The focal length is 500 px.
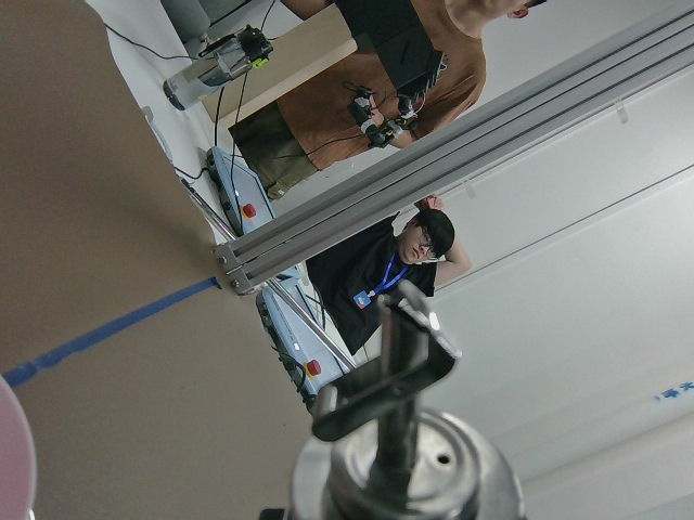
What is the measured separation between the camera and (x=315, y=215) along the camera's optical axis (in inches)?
23.26

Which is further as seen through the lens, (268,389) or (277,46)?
(277,46)

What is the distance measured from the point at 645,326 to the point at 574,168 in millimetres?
855

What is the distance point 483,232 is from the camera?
8.117 feet

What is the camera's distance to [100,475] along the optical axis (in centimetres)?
31.9

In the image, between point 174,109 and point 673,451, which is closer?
point 174,109

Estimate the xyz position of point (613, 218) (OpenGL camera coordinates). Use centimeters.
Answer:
(127.6, 19.3, -241.5)

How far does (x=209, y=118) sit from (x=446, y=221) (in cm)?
120.1

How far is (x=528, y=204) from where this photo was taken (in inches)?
96.05

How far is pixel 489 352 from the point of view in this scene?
254.5cm

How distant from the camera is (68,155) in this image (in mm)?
449

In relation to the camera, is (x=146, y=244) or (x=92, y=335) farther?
(x=146, y=244)

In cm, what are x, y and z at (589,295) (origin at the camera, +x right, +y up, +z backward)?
(118.4, -18.2, -246.4)

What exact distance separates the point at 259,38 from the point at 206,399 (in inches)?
31.27

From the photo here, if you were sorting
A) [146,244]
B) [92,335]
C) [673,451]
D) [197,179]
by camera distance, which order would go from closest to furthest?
[92,335], [146,244], [197,179], [673,451]

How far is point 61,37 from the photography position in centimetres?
53.4

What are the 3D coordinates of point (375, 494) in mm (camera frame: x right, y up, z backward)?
(10, -84, -178)

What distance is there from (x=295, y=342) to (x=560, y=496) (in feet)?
6.27

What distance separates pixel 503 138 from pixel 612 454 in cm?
226.6

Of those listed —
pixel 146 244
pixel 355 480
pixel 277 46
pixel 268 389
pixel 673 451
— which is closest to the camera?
pixel 355 480

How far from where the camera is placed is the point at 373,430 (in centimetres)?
20.5

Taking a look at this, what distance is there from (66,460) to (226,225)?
25.22 inches

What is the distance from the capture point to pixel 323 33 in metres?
1.18
